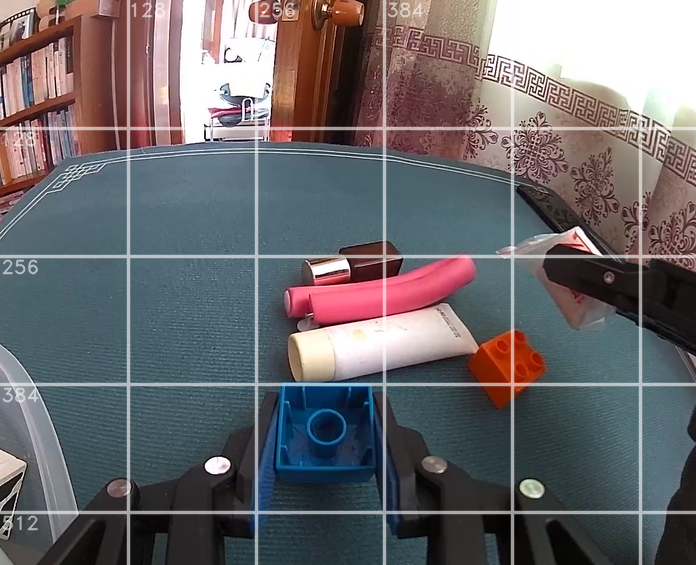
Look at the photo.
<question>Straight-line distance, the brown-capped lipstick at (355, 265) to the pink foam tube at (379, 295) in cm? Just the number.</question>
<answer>2.8</answer>
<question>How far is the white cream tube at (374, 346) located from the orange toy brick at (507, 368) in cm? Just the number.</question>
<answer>6.8</answer>
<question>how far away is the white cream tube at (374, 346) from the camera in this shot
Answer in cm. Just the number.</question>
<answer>14.0</answer>
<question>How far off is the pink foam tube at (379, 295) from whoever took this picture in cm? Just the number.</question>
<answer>16.1</answer>
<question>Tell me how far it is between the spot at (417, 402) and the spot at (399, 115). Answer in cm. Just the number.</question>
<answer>56.7</answer>
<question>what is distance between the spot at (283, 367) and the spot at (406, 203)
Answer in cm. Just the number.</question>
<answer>21.3</answer>
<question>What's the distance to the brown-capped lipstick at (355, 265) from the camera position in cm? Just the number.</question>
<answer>18.1</answer>
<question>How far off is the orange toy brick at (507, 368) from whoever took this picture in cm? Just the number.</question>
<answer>14.5</answer>
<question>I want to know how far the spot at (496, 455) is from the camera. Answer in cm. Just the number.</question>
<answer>12.5</answer>
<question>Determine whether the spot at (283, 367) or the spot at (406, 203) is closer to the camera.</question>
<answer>spot at (283, 367)</answer>
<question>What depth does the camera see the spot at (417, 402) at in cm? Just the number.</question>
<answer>14.3</answer>
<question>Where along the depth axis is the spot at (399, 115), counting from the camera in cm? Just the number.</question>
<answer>56.7</answer>
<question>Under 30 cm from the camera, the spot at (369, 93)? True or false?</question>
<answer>false</answer>
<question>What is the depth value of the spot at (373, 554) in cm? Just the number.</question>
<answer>8.8</answer>
